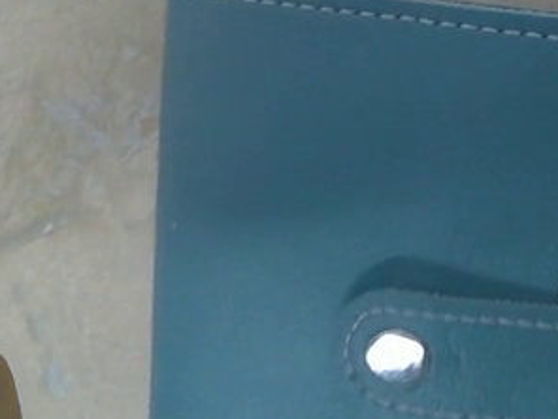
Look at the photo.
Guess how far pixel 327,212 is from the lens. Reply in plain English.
The camera is 112mm from pixel 327,212.
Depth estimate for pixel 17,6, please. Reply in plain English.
Its depth is about 149mm.
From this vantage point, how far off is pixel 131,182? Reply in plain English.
It's roughly 151mm from the lens.
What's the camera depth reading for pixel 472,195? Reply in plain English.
Somewhere near 104mm.
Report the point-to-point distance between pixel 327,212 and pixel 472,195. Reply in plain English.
Somewhere around 22mm.
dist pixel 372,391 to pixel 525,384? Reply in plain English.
Estimated: 23mm.
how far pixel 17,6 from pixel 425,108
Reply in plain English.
88mm
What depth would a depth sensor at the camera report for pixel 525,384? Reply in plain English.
Around 109mm.
